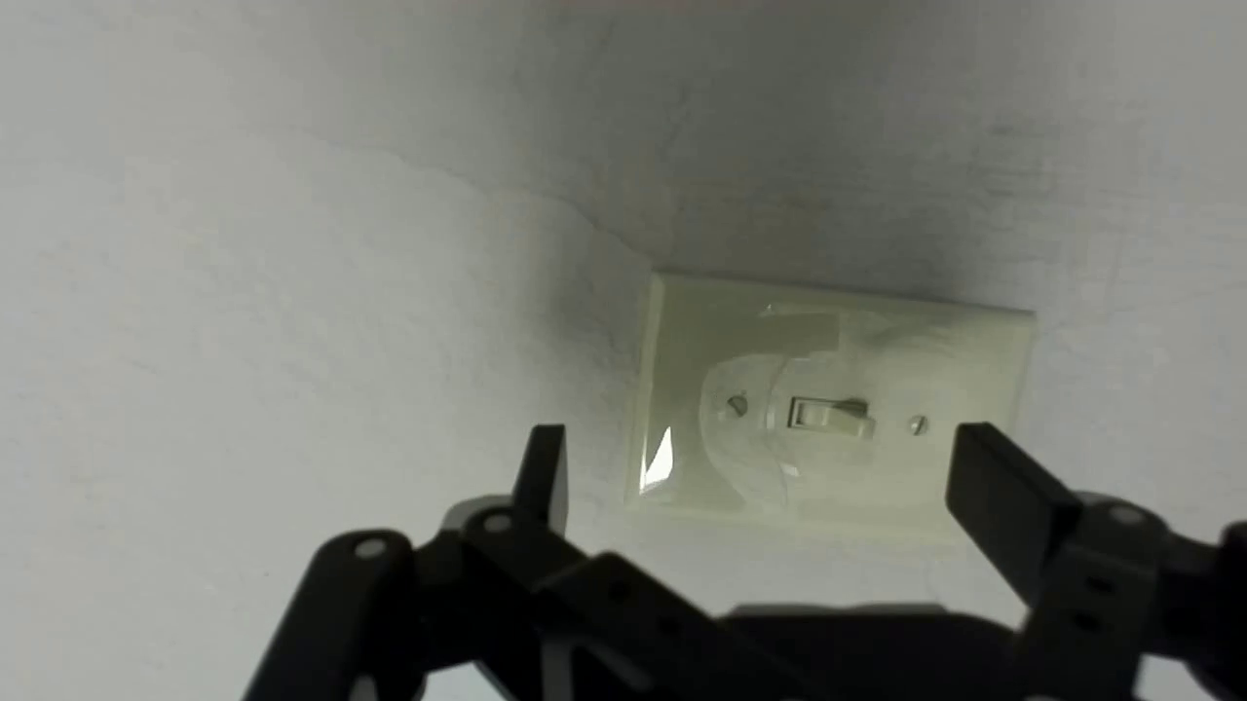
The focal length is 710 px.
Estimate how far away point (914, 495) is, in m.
0.240
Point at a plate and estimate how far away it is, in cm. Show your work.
Pixel: (722, 476)
Endpoints: (818, 531), (843, 294)
Size in the image = sqrt((843 - 818)**2 + (531 - 294)**2) = 238 px
Physical size ~ 8.0 cm
Distance = focal length * physical size / size in the image = 710 * 8.0 / 238 = 23.9 cm
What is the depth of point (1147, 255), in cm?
22.7
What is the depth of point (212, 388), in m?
0.231
